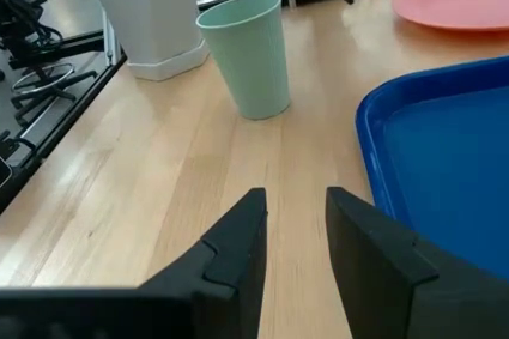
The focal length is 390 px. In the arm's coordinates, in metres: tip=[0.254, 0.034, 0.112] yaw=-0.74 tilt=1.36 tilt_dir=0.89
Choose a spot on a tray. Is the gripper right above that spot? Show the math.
Tray: at (504, 139)
Going straight down, the gripper lands: below the image
Gap right in the image ≈ 0.140 m
Gap up in the image ≈ 0.159 m
Image right, in the arm's axes = (cos(yaw), sin(yaw)) = (cos(-0.74), sin(-0.74)) = (0.738, -0.674)
Image up, in the arm's axes = (-sin(yaw), cos(yaw)) = (0.674, 0.738)
Move = gap right × image right + gap up × image up = 0.140 × (0.738, -0.674) + 0.159 × (0.674, 0.738) = (0.210, 0.023) m
New position = tip + move = (0.254, 0.034) + (0.210, 0.023) = (0.464, 0.057) m
Distance to move = √(0.210² + 0.023²) = 0.211 m
Lined up (within 0.02 m)? 0.211 ≥ 0.02, so no
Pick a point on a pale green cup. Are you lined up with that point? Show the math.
Pale green cup: at (238, 25)
Going straight down, the gripper lands: below the image
Gap right in the image ≈ -0.039 m
Gap up in the image ≈ 0.246 m
Image right, in the arm's axes = (cos(yaw), sin(yaw)) = (cos(-0.74), sin(-0.74)) = (0.738, -0.674)
Image up, in the arm's axes = (-sin(yaw), cos(yaw)) = (0.674, 0.738)
Move = gap right × image right + gap up × image up = -0.039 × (0.738, -0.674) + 0.246 × (0.674, 0.738) = (0.137, 0.208) m
New position = tip + move = (0.254, 0.034) + (0.137, 0.208) = (0.391, 0.242) m
Distance to move = √(0.137² + 0.208²) = 0.249 m
Lined up (within 0.02 m)? 0.249 ≥ 0.02, so no
